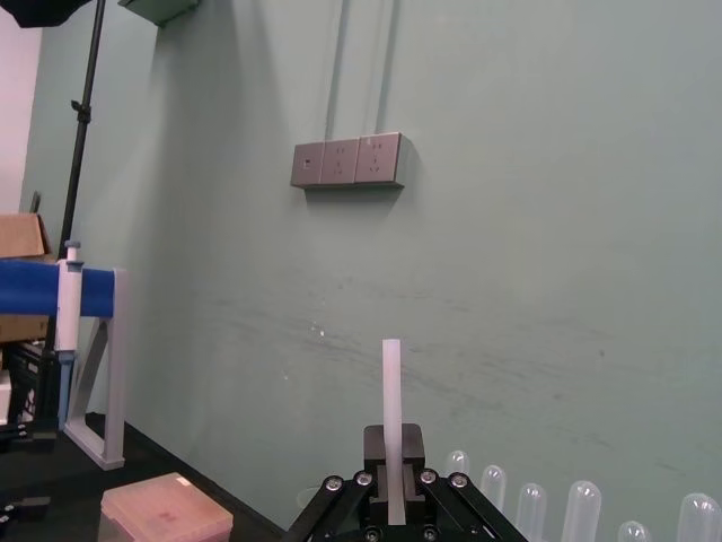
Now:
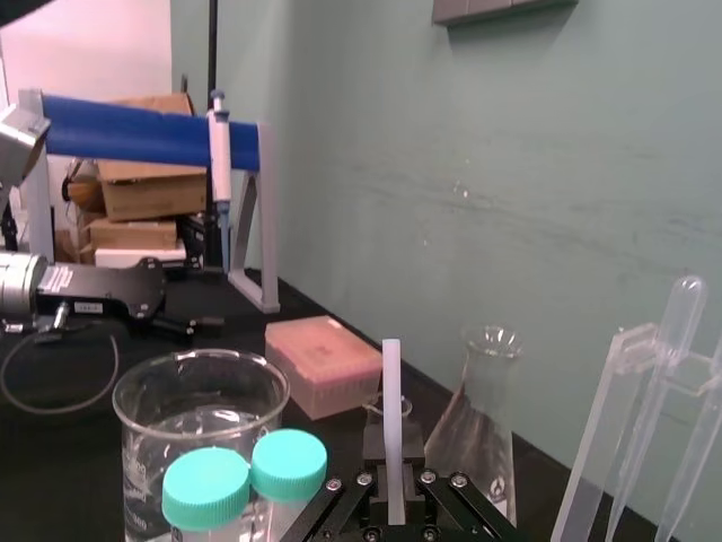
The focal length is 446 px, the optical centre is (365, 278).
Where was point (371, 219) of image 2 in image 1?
[233, 354]
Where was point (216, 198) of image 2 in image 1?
[58, 347]
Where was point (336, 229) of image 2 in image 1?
[196, 363]
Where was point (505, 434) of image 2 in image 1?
out of view
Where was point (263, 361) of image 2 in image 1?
out of view
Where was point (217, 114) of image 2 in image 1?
[69, 264]
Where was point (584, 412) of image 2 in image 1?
out of view
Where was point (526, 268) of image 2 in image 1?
[376, 403]
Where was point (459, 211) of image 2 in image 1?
[316, 349]
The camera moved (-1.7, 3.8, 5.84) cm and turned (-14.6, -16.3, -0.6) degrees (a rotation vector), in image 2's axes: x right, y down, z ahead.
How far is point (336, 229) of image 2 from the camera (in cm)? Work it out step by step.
In image 1: (196, 363)
Lens distortion: small
With the camera's turn undone = (196, 363) rotated by (14.6, 16.3, 0.6) degrees = (332, 245)
Disparity in y = 245 − 229 = 16 px
Pixels from centre = 245 − 278 = -33 px
Depth = (focal length × move down − pixels from centre × move ahead) / disparity = (446 × 3.8 − (-33) × 5.84) / 16 = (1694.8 − (-192.72)) / 16 = 1887.52 / 16 = 118.0 cm
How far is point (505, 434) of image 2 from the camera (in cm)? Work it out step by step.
In image 1: out of view, so can't triangulate
Depth ≈ 29.4 cm
